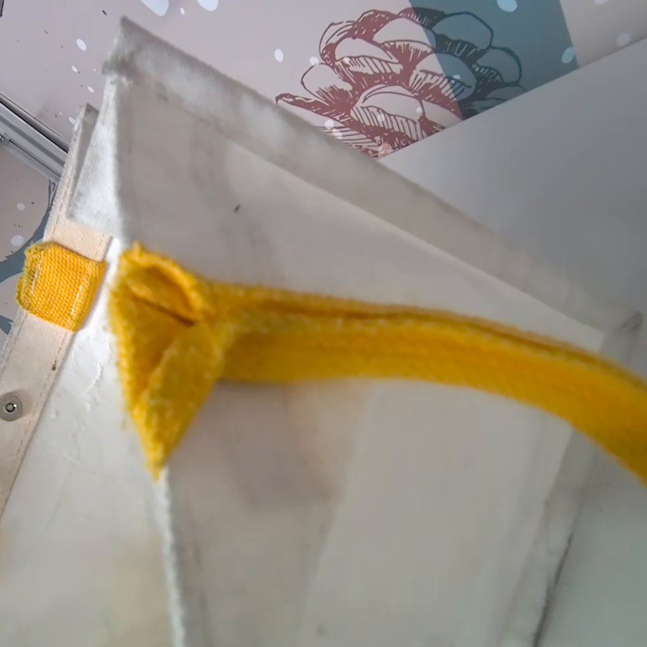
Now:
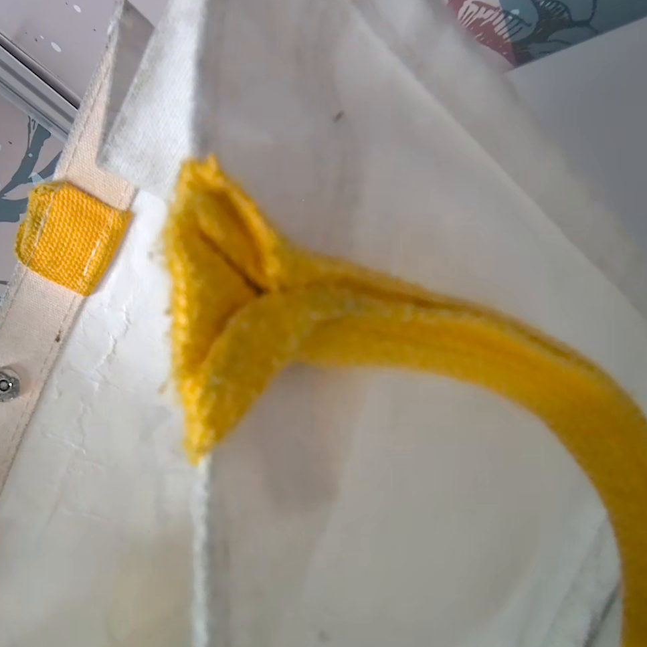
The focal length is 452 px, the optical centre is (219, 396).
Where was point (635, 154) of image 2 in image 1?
[551, 189]
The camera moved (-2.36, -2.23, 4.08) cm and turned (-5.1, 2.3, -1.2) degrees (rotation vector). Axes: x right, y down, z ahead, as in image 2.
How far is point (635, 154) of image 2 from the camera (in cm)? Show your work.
In image 1: (551, 189)
Lens distortion: small, but non-square pixels can throw off triangulation
Estimated depth ~ 25.2 cm
